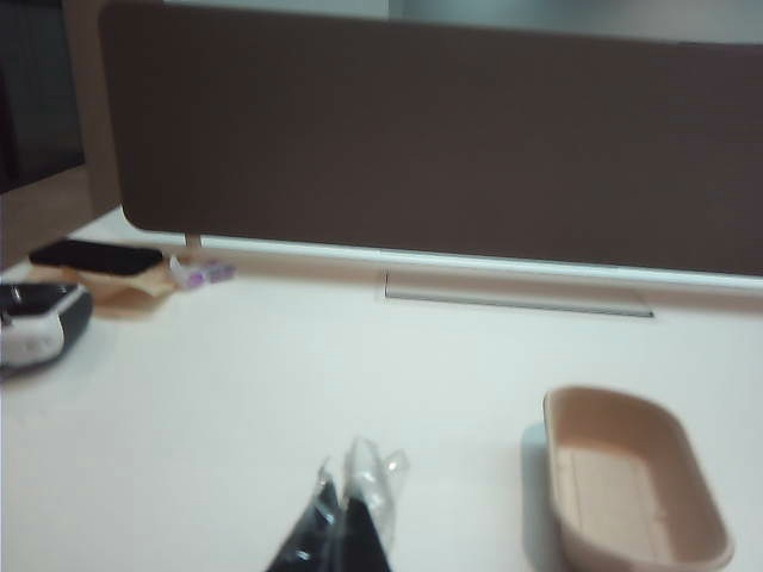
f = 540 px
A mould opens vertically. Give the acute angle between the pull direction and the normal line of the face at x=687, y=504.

76 degrees

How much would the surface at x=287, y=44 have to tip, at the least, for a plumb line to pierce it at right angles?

86 degrees

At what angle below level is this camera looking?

24 degrees

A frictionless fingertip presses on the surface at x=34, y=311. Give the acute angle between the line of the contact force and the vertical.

5 degrees

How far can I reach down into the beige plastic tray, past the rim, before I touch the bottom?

2 in

